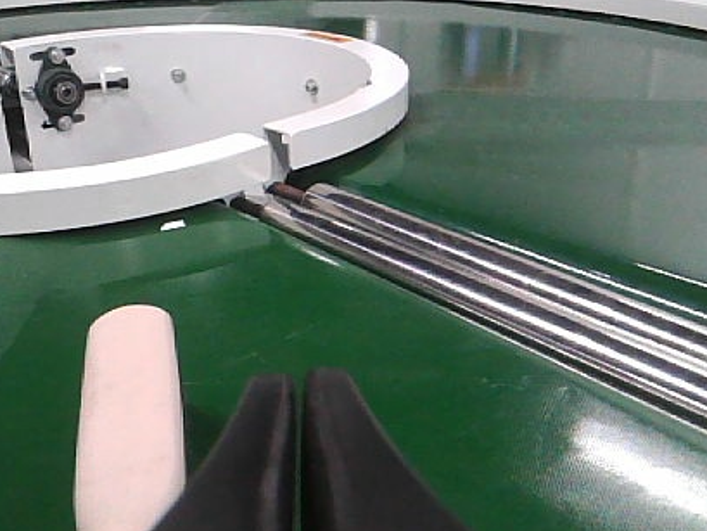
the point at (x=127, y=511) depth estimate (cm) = 26.3
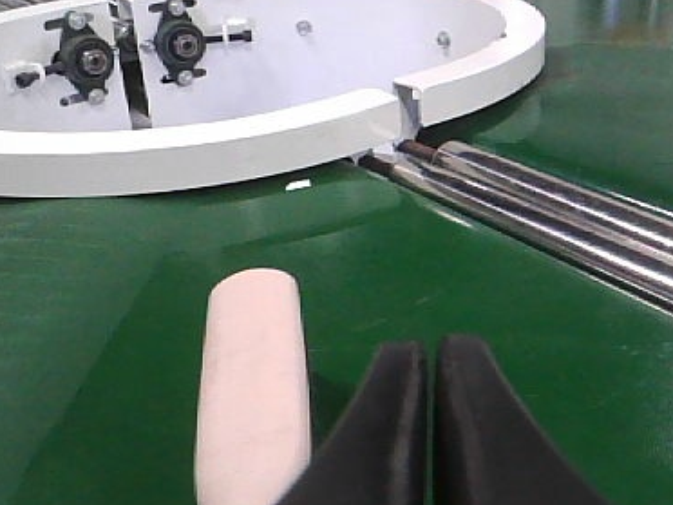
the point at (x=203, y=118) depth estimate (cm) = 115.3
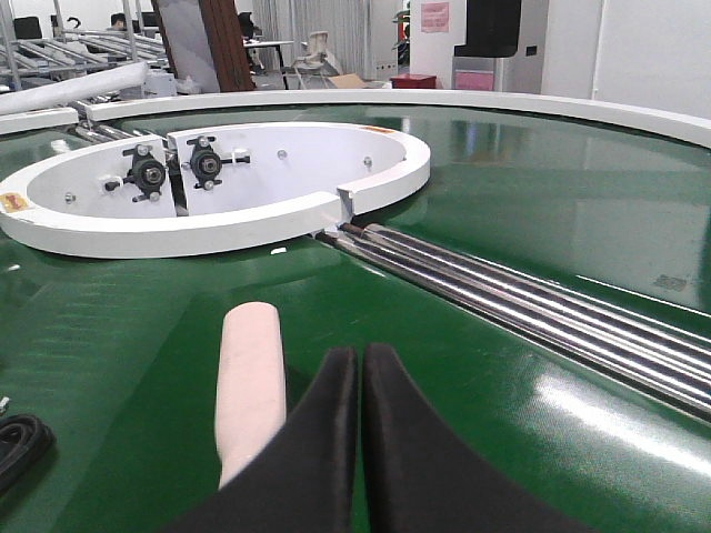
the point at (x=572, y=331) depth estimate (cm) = 44.8
